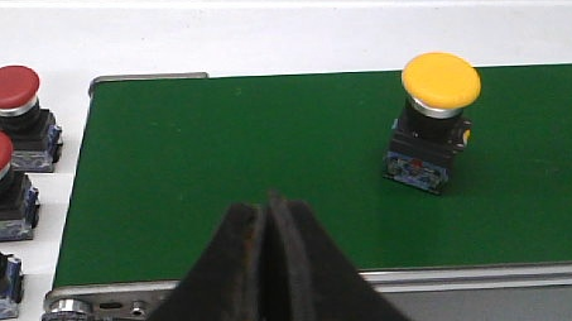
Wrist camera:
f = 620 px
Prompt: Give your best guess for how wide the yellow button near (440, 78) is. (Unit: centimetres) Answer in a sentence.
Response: A grasp on the yellow button near (440, 78) requires a jaw opening of about 3.7 cm.

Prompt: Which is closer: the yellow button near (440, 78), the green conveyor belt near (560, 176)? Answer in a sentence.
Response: Between the green conveyor belt near (560, 176) and the yellow button near (440, 78), the nearer to the camera turns out to be the yellow button.

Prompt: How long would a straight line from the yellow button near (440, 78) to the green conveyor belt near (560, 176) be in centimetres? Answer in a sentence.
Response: The real-world distance between the yellow button near (440, 78) and the green conveyor belt near (560, 176) is approximately 11.0 cm.

